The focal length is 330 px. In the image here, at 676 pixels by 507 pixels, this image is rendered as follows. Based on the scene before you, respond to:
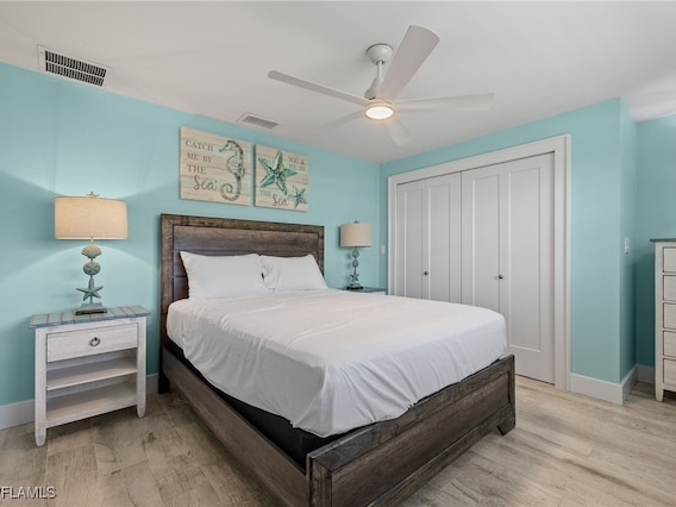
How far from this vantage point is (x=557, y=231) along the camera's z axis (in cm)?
283

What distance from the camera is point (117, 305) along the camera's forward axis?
8.82 ft

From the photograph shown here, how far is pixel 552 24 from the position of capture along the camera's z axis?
1748 millimetres

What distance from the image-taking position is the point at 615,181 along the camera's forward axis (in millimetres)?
2519

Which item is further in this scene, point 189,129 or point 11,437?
point 189,129

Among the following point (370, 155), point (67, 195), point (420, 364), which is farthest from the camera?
point (370, 155)

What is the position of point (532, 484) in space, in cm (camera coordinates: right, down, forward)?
(99, 117, 160)

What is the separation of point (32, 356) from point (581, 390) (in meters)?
4.24

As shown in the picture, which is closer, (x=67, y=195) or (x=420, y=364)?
(x=420, y=364)

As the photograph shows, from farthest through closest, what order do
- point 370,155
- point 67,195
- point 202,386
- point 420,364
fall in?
point 370,155 → point 67,195 → point 202,386 → point 420,364

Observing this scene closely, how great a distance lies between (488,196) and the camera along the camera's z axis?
3.35 metres

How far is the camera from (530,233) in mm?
3051

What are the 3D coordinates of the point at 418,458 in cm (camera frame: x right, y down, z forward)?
(37, 95, 149)

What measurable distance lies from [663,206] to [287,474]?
12.6 feet

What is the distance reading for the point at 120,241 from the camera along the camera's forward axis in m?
2.72

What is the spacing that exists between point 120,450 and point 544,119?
13.5ft

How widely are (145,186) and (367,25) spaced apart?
219 centimetres

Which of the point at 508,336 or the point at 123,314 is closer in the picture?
the point at 123,314

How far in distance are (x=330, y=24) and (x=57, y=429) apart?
308 centimetres

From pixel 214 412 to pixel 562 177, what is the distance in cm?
325

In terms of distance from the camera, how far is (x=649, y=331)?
115 inches

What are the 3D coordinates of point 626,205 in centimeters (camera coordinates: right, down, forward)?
(251, -42, 270)

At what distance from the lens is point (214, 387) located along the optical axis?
1.96m
